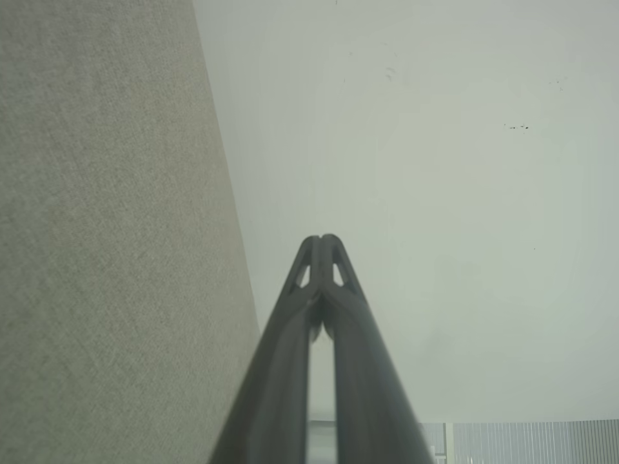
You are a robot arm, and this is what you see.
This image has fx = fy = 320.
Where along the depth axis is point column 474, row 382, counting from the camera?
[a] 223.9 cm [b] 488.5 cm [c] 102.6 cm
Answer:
[c]
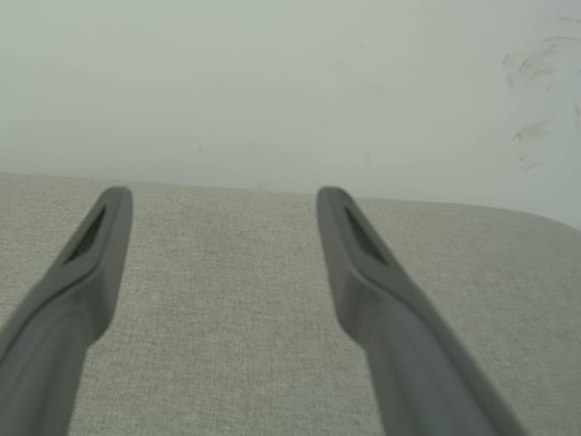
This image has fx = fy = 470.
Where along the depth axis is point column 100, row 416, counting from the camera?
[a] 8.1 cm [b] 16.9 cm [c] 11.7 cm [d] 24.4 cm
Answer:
[d]
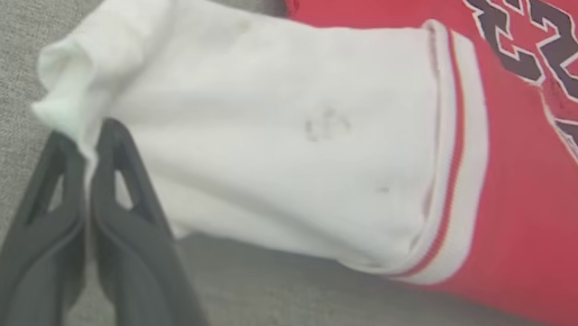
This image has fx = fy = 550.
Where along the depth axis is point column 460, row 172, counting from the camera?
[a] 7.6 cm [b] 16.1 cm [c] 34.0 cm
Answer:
[b]
